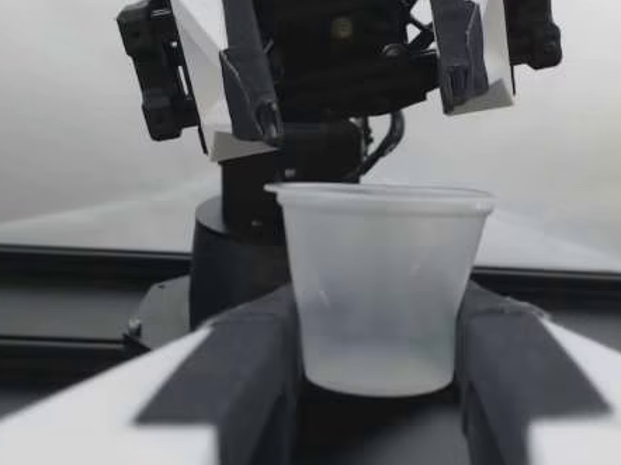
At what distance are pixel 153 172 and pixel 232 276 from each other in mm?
354

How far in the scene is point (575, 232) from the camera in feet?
2.717

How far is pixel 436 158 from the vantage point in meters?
0.817

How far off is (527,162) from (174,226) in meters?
0.345

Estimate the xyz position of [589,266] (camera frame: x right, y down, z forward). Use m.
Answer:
(0.265, 0.032, 0.834)

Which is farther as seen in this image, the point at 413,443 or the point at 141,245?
the point at 141,245

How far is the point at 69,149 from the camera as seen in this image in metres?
0.866

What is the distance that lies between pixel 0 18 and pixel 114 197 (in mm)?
186

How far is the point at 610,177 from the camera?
806mm

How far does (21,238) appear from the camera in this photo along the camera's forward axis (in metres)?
0.893

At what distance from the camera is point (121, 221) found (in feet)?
2.919

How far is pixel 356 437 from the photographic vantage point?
507 mm

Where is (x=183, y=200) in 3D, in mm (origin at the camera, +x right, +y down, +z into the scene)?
(-122, -31, 882)

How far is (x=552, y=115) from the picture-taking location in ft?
2.601

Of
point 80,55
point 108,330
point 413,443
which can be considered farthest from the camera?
point 80,55

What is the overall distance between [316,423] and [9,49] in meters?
0.495

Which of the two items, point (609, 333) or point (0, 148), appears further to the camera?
point (0, 148)

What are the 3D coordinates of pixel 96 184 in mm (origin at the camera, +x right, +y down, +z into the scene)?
(-203, -45, 877)

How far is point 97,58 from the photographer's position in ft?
2.738

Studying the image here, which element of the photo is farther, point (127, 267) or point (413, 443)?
point (127, 267)

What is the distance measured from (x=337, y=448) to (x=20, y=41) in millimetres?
519

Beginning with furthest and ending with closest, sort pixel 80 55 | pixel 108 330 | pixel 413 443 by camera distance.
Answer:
pixel 80 55
pixel 108 330
pixel 413 443

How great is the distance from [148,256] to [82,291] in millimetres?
64
